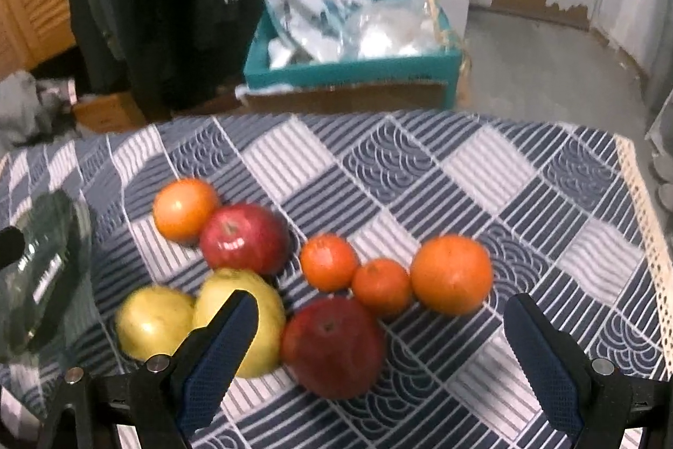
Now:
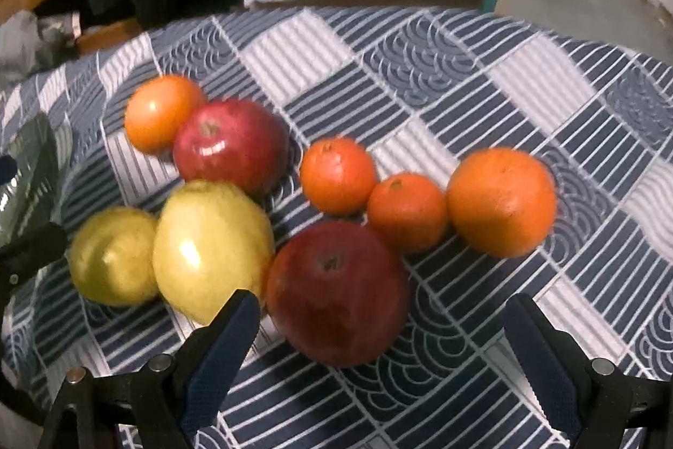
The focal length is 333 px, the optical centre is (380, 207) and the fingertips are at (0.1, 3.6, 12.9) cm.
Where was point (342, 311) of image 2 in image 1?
[338, 359]
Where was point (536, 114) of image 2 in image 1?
[483, 197]
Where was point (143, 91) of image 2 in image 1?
[168, 191]
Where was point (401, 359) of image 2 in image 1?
[383, 394]
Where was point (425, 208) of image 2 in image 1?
[394, 284]
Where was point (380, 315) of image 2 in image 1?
[366, 361]
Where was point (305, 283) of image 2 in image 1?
[311, 340]
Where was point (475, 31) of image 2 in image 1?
[432, 131]
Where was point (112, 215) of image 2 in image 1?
[154, 293]
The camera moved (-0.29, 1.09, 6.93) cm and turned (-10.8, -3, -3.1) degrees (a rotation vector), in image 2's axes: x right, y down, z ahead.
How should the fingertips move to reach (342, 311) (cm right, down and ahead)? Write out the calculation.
In image 1: (338, 359)
Lens distortion: too large to triangulate
Depth ≈ 13.1 cm
Right of the camera ≈ -1.5 cm
Down from the camera ≈ 4.3 cm
Offset = (right, down, depth) - fingertips = (-1.5, 4.3, 13.1) - (0.1, 3.6, 12.9) = (-1.6, 0.7, 0.2) cm
If I closed now, would that point be between the fingertips? yes
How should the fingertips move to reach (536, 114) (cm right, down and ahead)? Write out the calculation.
In image 1: (483, 197)
Lens distortion: too large to triangulate
Depth ≈ 22.9 cm
Right of the camera ≈ 12.1 cm
Down from the camera ≈ -7.1 cm
Offset = (right, down, depth) - fingertips = (12.1, -7.1, 22.9) - (0.1, 3.6, 12.9) = (12.0, -10.7, 10.0) cm
If I closed now, would that point be between the fingertips? no
